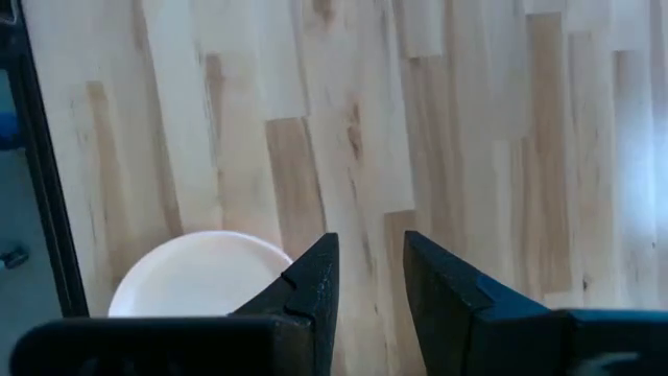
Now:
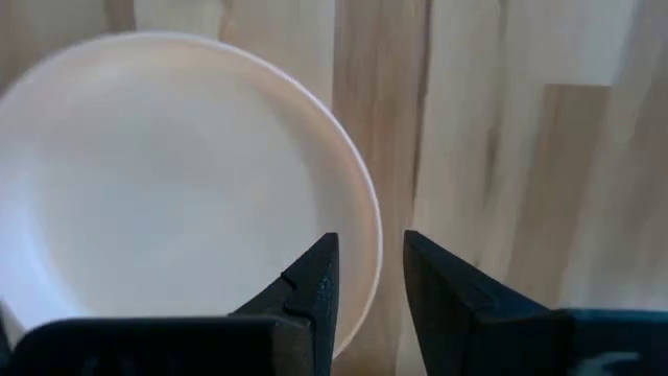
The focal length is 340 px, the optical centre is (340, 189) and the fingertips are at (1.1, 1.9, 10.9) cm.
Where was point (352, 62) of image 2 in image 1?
[288, 222]
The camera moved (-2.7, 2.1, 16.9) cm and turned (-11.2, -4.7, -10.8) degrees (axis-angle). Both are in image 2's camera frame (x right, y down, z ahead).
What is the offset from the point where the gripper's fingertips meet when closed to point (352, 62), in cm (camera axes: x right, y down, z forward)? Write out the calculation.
In image 1: (288, 222)
Lens distortion: small
Corrected for the turn = (288, 222) rotated by (11.2, 4.7, 10.8) degrees = (317, 148)
Shift in y = 148 − 62 = 86 px
Pixels from centre = 148 − 189 = -41 px
Depth = (focal length × move down − pixels from centre × move ahead) / shift = (340 × 2.1 − (-41) × 16.9) / 86 = (714 − (-692.9)) / 86 = 1406.9 / 86 = 16.4 cm
Right of the camera = (x − centre x) × depth / focal length = (352 − 340) × 16.4 / 340 = 0.6 cm
Down from the camera = (y − centre y) × depth / focal length = (62 − 189) × 16.4 / 340 = -6.1 cm
From the fingertips = (right, down, depth) − fingertips = (0.6, -6.1, 16.4) − (1.1, 1.9, 10.9) = (-0.5, -8.0, 5.5) cm
Would closing now pinch that exact spot? no
